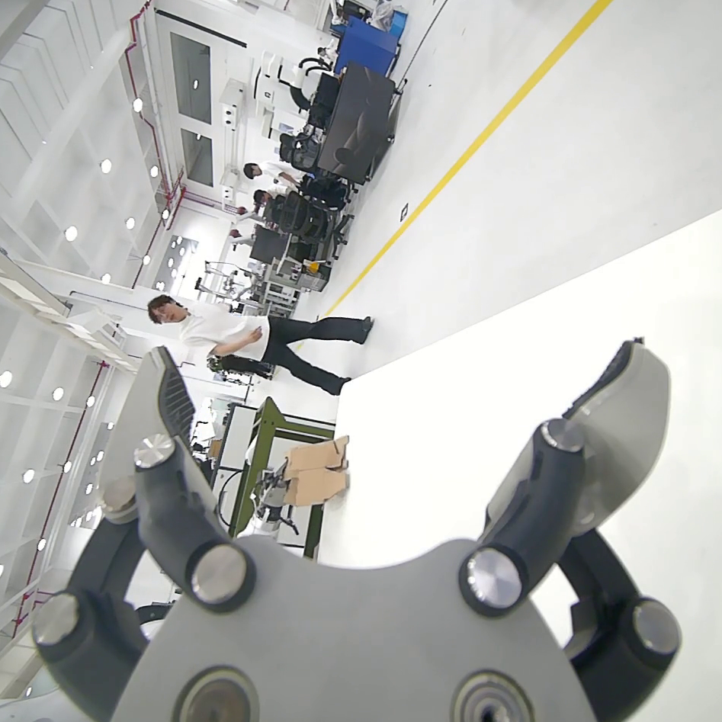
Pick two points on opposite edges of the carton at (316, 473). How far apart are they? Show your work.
Physical size: about 13.1 cm
Edge pixels: (315, 444), (318, 503)
Size in the image = sqrt((318 - 315)^2 + (503 - 444)^2) = 59 px
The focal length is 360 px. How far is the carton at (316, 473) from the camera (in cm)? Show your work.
Depth = focal length * physical size / size in the image = 360 * 13.1 / 59 = 79.9 cm
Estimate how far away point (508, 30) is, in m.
1.80
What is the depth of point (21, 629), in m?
4.58
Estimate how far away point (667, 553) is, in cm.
22.9
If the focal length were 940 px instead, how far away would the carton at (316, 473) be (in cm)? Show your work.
Depth = focal length * physical size / size in the image = 940 * 13.1 / 59 = 208.7 cm
